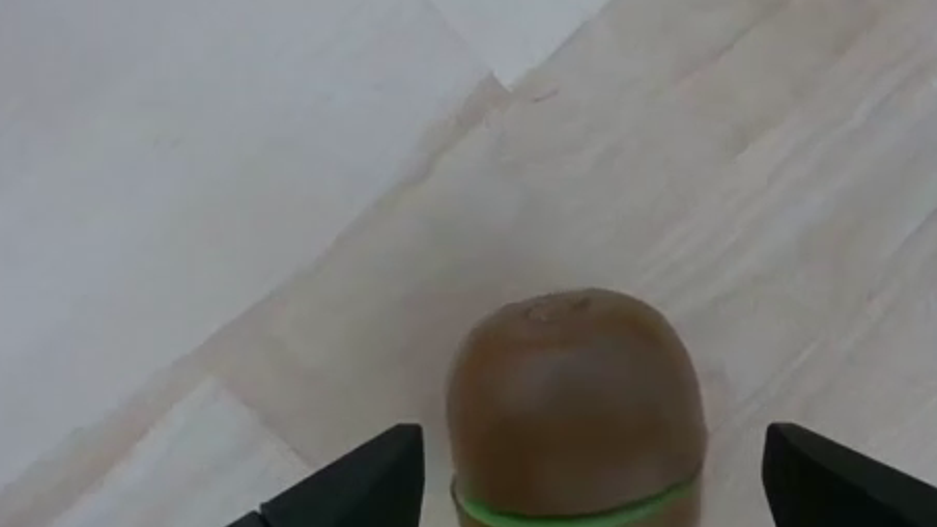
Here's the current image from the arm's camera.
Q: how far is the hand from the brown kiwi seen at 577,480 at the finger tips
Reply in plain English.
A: The distance separating the brown kiwi seen at 577,480 from the fingertips is 1.0 cm.
